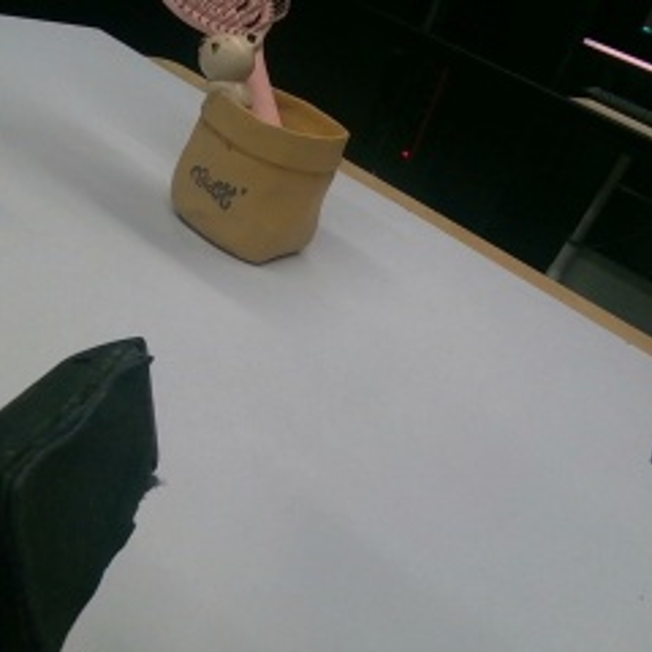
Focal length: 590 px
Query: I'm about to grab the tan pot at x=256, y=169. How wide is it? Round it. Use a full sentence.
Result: The tan pot at x=256, y=169 measures 8 cm across.
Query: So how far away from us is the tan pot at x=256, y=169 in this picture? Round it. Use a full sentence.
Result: From where the picture was taken, the tan pot at x=256, y=169 is about 30 cm away.
